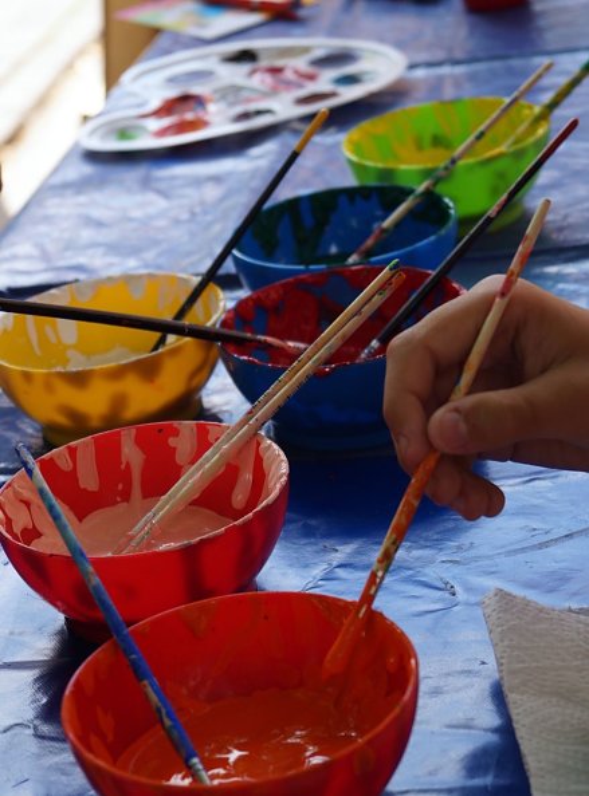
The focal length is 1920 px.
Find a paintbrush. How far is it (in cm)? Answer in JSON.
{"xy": [428, 465], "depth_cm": 72.3}
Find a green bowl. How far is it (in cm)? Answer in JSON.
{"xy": [439, 140], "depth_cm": 128.6}
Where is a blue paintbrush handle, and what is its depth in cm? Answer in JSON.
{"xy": [116, 625], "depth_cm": 67.3}
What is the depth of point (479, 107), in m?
1.273
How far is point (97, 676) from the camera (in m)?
0.678
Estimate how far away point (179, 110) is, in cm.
145.8
